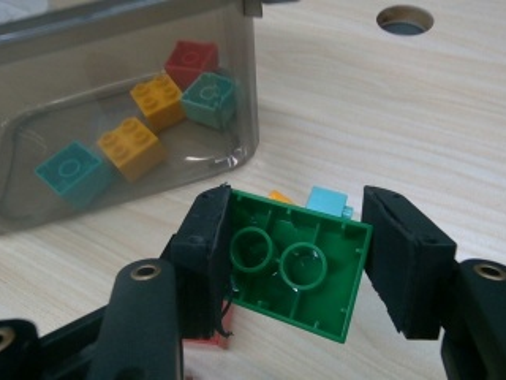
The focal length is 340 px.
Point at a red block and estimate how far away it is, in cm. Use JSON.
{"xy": [193, 59], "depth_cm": 15.0}
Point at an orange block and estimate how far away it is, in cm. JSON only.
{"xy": [130, 146], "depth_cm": 18.5}
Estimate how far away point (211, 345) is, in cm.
17.6
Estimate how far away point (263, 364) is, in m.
0.169
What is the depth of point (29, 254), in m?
0.216
